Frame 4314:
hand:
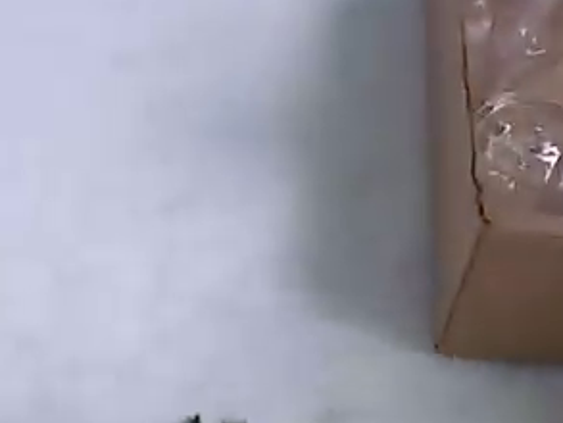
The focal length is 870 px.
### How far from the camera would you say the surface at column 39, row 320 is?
Roughly 265 millimeters from the viewpoint.

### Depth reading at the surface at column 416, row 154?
Depth: 310 millimeters.

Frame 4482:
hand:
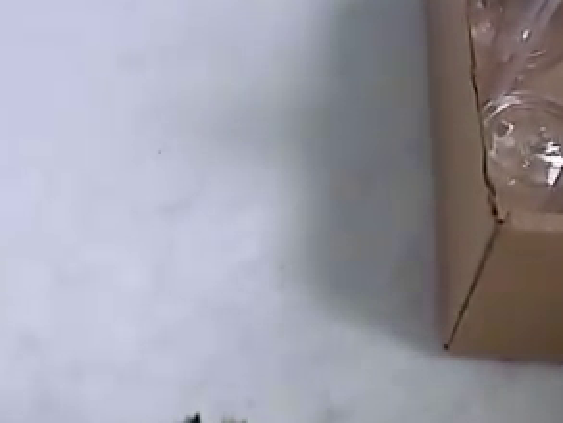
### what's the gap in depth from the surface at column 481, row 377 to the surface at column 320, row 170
44 millimeters.

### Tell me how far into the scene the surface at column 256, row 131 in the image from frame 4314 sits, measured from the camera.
It's roughly 312 millimeters from the lens.

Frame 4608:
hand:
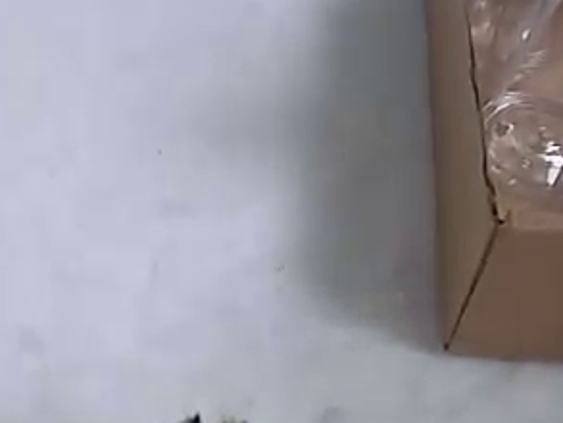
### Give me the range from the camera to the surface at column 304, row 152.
I'd say 308 millimeters.

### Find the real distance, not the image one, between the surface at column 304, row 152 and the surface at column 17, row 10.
Straight line: 132 millimeters.

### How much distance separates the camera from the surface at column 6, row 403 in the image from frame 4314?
About 248 millimeters from the camera.

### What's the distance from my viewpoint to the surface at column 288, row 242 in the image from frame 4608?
Roughly 285 millimeters.

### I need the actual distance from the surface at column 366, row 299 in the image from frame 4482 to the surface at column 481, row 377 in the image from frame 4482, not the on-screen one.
My estimate is 43 millimeters.

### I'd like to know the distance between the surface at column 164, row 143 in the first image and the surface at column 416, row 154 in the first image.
I get 89 millimeters.

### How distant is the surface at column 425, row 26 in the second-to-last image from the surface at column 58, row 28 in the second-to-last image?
Somewhere around 144 millimeters.

